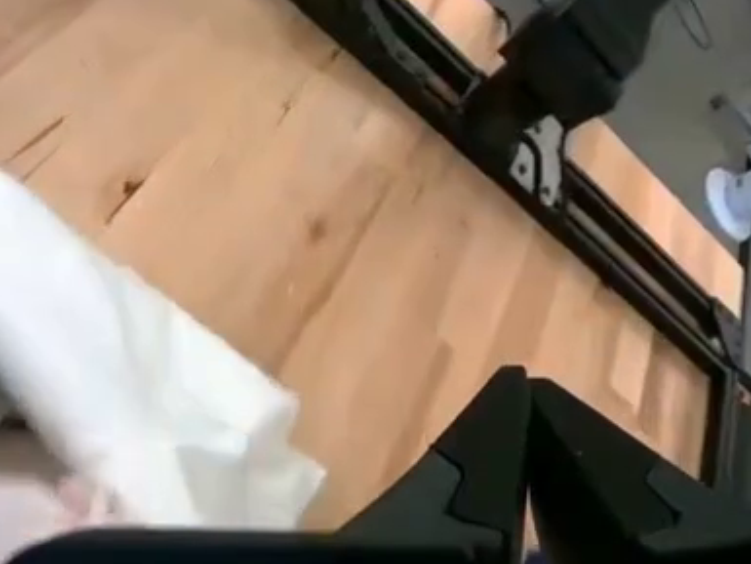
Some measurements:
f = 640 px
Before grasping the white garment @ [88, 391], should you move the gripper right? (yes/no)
no

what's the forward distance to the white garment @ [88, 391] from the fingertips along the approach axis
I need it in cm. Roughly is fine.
12 centimeters along the approach axis.

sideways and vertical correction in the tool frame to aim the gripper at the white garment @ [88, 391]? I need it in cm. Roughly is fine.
You'd move 15 centimeters to the left and 6 centimeters down.

